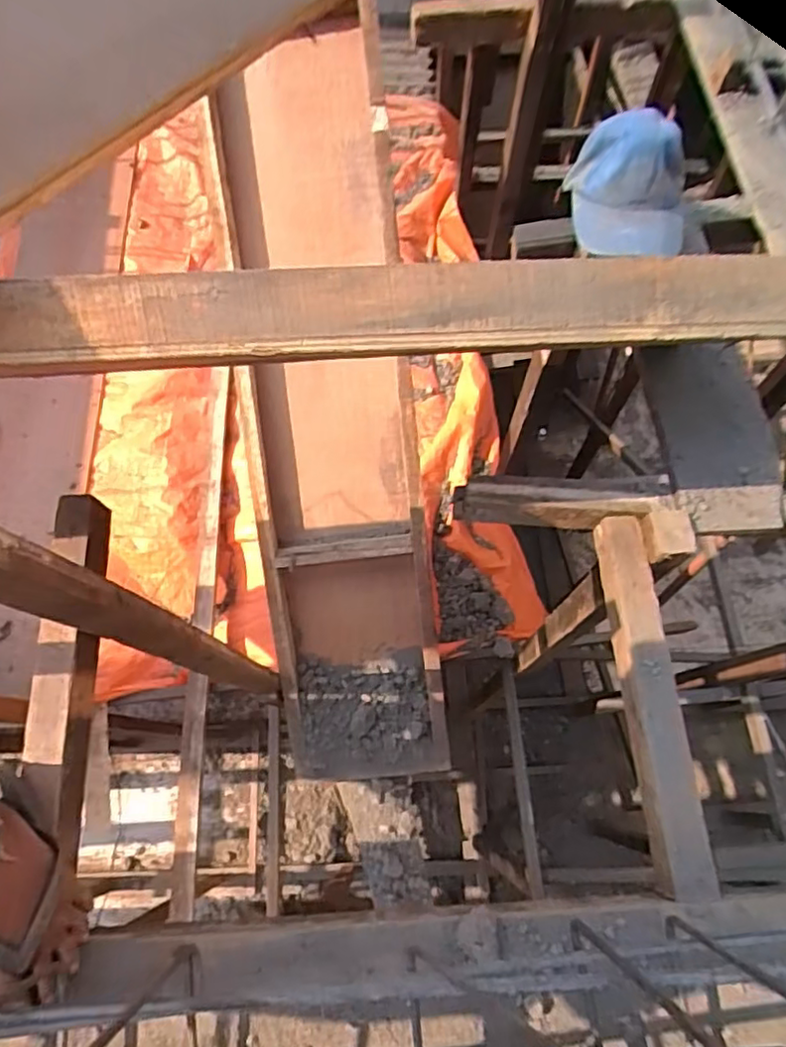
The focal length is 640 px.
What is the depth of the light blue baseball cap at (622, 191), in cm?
87.7
